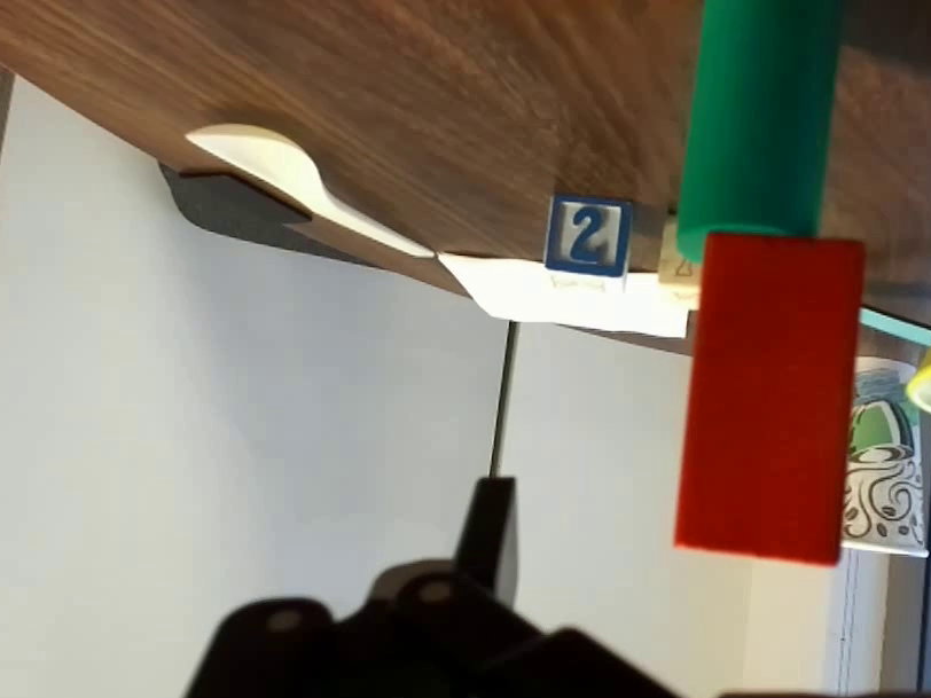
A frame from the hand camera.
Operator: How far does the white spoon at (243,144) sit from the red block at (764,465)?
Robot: Approx. 22.2 centimetres
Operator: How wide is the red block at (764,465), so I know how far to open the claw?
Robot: Approx. 2.8 centimetres
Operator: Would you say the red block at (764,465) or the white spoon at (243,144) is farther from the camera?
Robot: The white spoon
